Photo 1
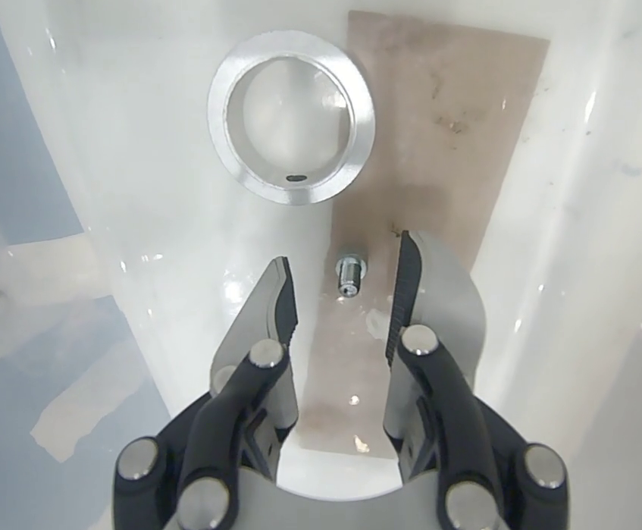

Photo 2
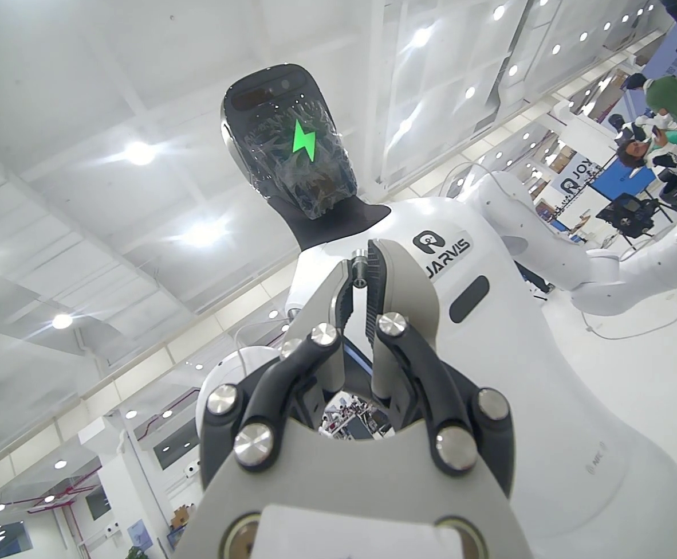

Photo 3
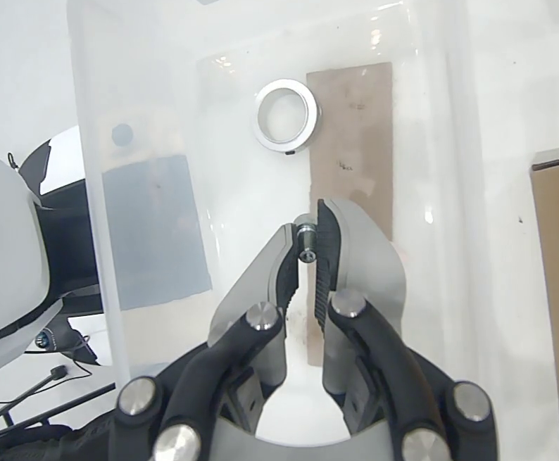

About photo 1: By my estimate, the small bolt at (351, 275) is 13.5 centimetres from the camera.
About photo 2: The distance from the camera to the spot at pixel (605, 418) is 30.8 centimetres.
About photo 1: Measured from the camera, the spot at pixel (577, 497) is 20.0 centimetres away.
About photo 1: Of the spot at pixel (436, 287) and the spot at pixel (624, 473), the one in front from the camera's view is the spot at pixel (436, 287).
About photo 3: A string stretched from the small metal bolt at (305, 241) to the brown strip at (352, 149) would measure 12.8 centimetres.
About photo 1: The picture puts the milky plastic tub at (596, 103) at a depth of 10.8 centimetres.
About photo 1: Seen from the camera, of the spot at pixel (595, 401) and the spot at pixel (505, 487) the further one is the spot at pixel (595, 401).
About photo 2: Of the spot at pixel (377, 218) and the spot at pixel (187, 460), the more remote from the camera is the spot at pixel (187, 460).
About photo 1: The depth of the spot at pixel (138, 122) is 12.3 centimetres.
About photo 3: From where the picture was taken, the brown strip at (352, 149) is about 23.0 centimetres away.
